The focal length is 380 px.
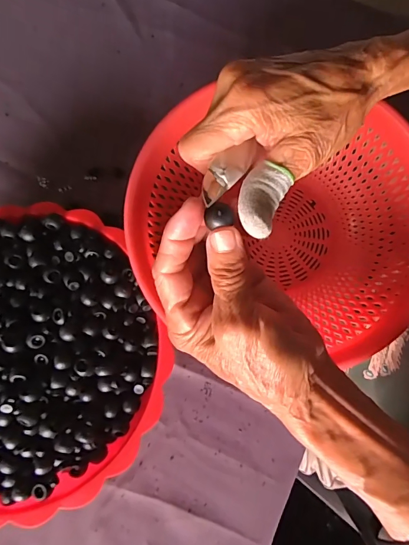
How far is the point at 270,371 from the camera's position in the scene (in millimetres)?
195

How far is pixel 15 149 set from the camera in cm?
43.8

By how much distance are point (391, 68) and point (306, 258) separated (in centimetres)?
22.5

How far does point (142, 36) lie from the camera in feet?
1.454

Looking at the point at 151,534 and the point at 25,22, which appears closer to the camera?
the point at 151,534

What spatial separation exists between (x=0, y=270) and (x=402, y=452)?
1.065ft

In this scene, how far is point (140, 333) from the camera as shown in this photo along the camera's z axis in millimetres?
340

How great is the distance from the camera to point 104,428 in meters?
0.327

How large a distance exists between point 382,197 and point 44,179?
35.9 cm

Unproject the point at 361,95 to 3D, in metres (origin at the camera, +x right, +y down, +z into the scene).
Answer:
(0.081, -0.091, 0.180)

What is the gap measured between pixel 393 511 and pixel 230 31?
48.2 centimetres

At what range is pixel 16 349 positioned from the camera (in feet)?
1.030

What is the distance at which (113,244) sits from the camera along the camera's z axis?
0.339 metres

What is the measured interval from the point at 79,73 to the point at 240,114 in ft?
1.123

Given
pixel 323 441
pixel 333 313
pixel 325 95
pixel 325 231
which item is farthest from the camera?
pixel 325 231

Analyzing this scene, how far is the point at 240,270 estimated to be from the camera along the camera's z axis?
0.196m

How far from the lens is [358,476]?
22.1cm

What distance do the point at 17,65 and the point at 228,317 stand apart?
441mm

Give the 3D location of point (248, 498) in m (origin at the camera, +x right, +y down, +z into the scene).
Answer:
(0.044, 0.206, 0.369)

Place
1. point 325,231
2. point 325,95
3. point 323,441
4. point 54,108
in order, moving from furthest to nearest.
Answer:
point 54,108
point 325,231
point 323,441
point 325,95

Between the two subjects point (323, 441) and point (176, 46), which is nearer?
point (323, 441)

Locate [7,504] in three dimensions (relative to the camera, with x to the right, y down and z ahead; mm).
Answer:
(-145, 172, 318)

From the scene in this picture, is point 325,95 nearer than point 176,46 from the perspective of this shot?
Yes
